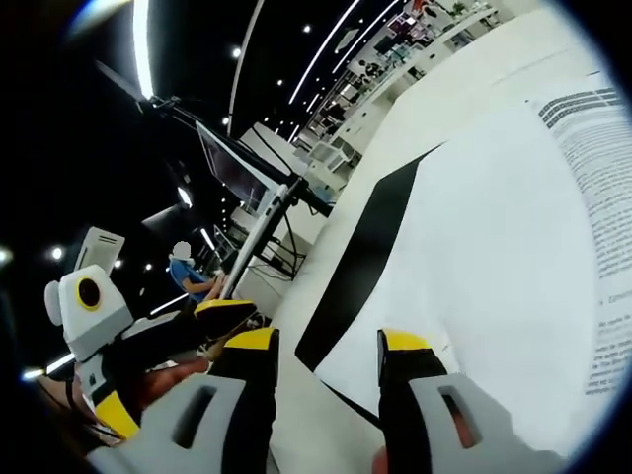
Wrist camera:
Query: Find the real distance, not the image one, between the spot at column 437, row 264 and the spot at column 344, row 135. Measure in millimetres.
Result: 2845
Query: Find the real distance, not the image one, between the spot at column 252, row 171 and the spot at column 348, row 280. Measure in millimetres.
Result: 281
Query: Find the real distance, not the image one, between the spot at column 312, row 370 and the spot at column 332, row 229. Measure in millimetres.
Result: 290
